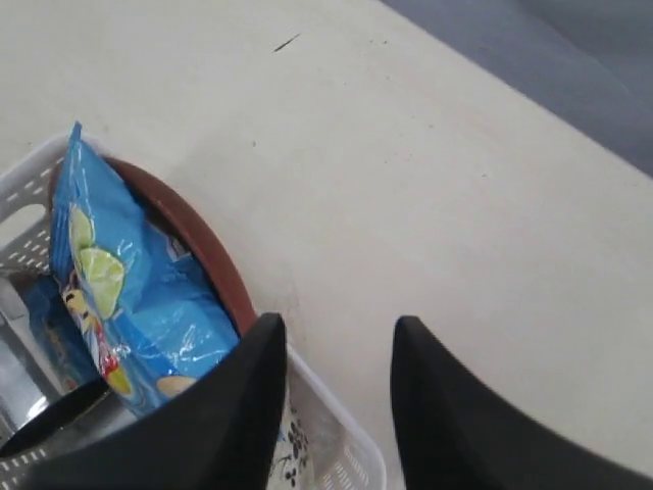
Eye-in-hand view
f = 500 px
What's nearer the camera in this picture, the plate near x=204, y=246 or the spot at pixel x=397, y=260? the plate near x=204, y=246
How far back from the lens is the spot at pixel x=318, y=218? 31.6cm
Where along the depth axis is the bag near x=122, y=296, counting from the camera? 17.1cm
